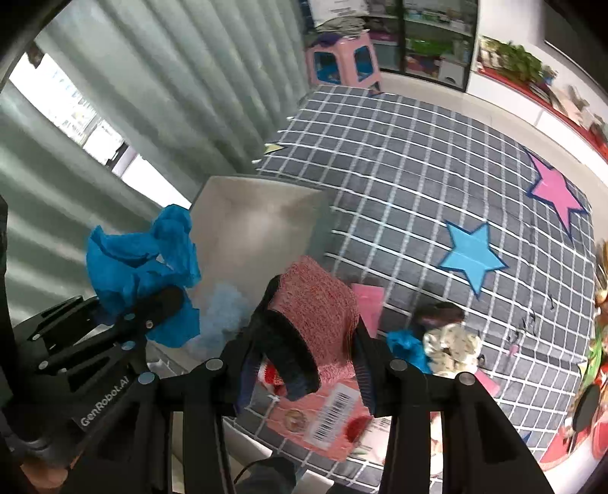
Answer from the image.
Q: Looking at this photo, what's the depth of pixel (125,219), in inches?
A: Pixel (125,219) is at a depth of 24.2 in.
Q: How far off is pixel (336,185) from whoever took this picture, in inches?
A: Pixel (336,185) sits 15.2 in from the camera.
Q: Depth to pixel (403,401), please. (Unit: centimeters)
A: The camera sees pixel (403,401) at a depth of 5.5 cm.
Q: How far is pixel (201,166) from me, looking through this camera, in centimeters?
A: From where the picture was taken, pixel (201,166) is about 83.6 cm away.
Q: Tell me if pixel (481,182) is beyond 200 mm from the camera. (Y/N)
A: Y.
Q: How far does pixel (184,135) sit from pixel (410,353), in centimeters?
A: The direct distance between pixel (410,353) and pixel (184,135) works out to 91.5 cm.
